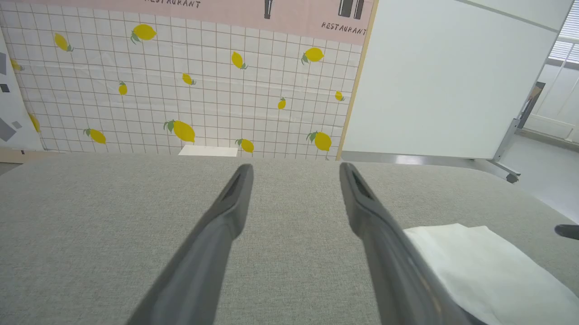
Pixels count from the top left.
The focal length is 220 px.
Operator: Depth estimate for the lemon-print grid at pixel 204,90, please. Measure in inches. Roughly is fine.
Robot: The depth is 34 inches.
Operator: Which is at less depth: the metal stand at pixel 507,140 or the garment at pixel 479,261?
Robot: The garment, it seems.
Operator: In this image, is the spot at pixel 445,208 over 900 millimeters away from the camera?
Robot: No
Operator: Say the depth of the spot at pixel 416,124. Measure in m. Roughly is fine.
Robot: I'd say 1.23 meters.
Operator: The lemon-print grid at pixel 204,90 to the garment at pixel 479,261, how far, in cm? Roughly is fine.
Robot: It comes to 91 centimeters.
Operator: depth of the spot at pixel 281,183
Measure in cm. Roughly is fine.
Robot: Depth: 39 centimeters.
